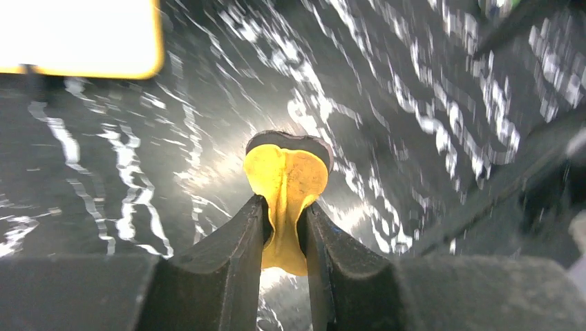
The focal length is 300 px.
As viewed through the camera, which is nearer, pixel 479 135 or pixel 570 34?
pixel 479 135

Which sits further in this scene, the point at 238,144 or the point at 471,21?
the point at 471,21

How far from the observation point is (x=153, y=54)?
280 millimetres

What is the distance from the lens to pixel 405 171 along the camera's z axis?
1.216ft

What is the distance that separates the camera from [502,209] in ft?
1.30

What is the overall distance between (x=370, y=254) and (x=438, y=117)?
14.83 inches

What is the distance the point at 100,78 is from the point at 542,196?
578 mm

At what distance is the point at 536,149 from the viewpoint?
43.0cm

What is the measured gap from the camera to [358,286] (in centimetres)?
4.5

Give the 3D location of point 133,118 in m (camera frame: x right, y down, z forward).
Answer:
(-0.159, -0.052, 0.305)

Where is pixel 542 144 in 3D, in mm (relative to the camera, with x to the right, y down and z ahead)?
(376, -36, 435)

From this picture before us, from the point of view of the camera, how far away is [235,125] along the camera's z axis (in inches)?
13.00

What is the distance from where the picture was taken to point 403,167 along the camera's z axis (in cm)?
37.1

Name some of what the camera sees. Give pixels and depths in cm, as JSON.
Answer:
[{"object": "yellow eraser", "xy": [287, 173], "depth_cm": 11.9}]

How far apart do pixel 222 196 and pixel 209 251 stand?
9.27 inches

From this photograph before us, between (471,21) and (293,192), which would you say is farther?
(471,21)

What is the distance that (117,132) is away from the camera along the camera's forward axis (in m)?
0.30

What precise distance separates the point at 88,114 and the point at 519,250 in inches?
21.20
